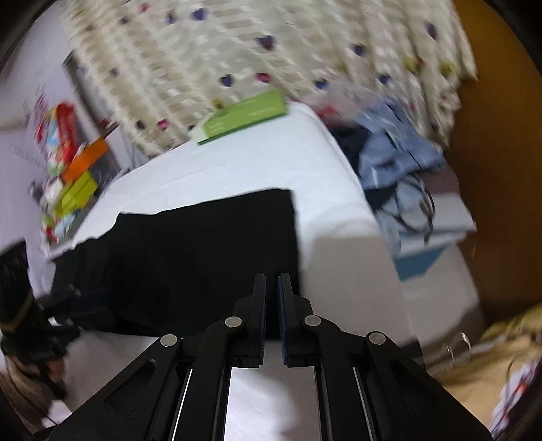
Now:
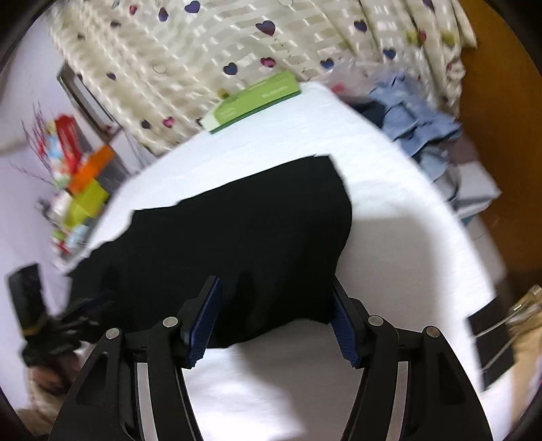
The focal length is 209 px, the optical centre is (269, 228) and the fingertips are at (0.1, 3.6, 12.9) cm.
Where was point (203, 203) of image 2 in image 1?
[178, 218]
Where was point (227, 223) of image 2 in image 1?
[195, 241]
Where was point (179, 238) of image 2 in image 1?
[154, 248]
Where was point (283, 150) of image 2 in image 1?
[257, 175]
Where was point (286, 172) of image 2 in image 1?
[251, 201]
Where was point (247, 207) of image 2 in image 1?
[213, 229]
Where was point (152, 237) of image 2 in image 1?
[132, 243]
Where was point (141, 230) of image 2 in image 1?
[124, 233]
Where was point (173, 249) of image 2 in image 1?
[149, 257]
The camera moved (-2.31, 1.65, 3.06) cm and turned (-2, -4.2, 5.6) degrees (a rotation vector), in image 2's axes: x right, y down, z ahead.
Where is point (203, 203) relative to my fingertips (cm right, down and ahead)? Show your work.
In image 1: (178, 218)
Lens distortion: too large to triangulate
Estimated depth: about 23.1 cm
Right of the camera: about -7.6 cm
Down from the camera: about -2.9 cm
From the fingertips = (right, down, depth) - fingertips = (-7.6, -2.9, 23.1) - (0.1, 3.6, 12.9) = (-7.7, -6.5, 10.2) cm
Would the fingertips close on that exact spot? no
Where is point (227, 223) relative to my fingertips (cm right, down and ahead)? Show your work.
In image 1: (195, 241)
Lens distortion: small
Corrected for the turn = (195, 241) rotated by (2, 4.2, -5.6) degrees = (213, 240)
Shift in y = 240 - 223 = 17 px
Pixels from centre = 240 - 228 = 12 px
Depth = (focal length * move down - pixels from centre * move ahead) / shift = (209 * 1.65 - 12 * 3.06) / 17 = (344.85 - 36.72) / 17 = 308.13 / 17 = 18.1 cm
Right of the camera = (x - centre x) * depth / focal length = (227 - 269) * 18.1 / 209 = -3.6 cm
Down from the camera = (y - centre y) * depth / focal length = (223 - 228) * 18.1 / 209 = -0.4 cm
From the fingertips = (right, down, depth) - fingertips = (-3.6, -0.4, 18.1) - (0.1, 3.6, 12.9) = (-3.7, -4.0, 5.2) cm
Would the fingertips close on that exact spot? no
